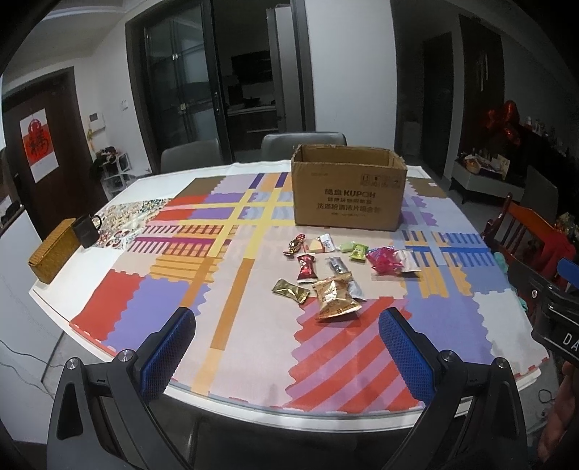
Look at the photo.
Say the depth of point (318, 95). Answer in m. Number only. 1.268
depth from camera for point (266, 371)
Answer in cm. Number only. 26.1
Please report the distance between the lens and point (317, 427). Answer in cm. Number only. 19.6
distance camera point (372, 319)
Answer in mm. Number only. 305
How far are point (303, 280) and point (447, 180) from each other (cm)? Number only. 290.4
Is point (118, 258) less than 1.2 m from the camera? yes
